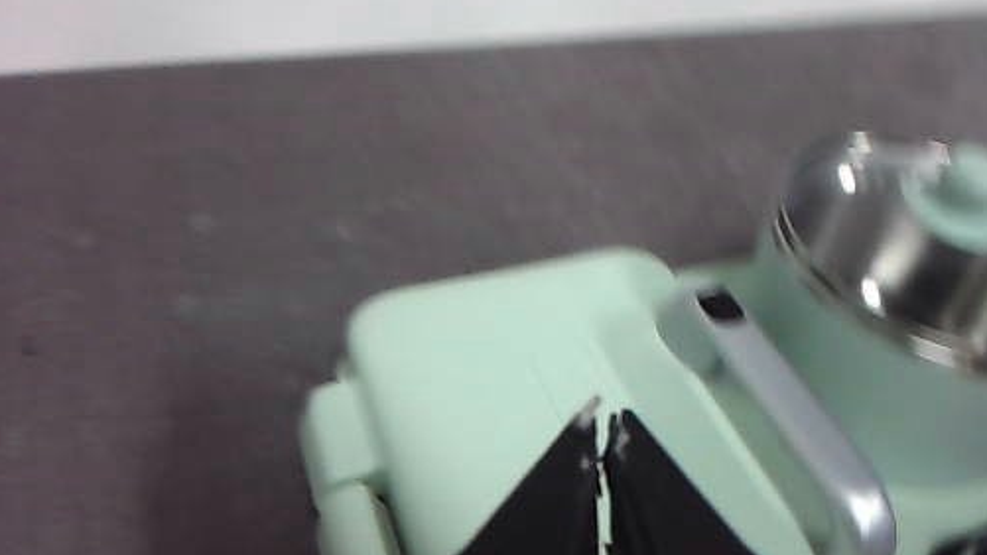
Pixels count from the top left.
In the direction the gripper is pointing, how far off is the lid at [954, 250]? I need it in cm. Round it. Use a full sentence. For the fingertips to be even with the lid at [954, 250], the arm must advance 26cm.
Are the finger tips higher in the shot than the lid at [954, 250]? No.
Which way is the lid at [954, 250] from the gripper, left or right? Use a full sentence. With respect to the fingers, the lid at [954, 250] is located on the right.
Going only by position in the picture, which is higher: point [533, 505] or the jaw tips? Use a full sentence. In the picture, the jaw tips appear higher than point [533, 505].
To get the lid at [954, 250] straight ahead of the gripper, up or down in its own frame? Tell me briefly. Move down.
